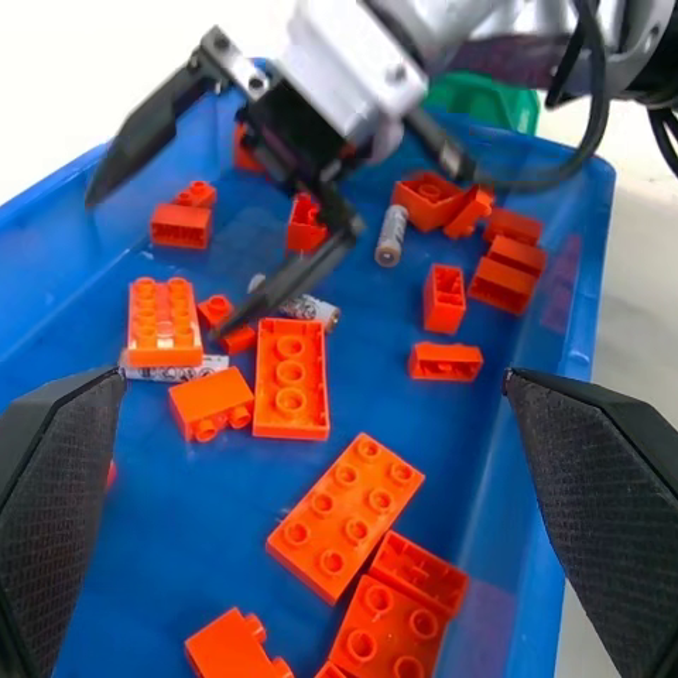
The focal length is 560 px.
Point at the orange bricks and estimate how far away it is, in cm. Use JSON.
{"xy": [293, 376], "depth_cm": 23.1}
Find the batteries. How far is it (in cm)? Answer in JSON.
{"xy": [391, 235], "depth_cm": 29.4}
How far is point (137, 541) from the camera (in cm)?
18.7
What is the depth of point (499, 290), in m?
0.277
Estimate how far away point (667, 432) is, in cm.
7.0
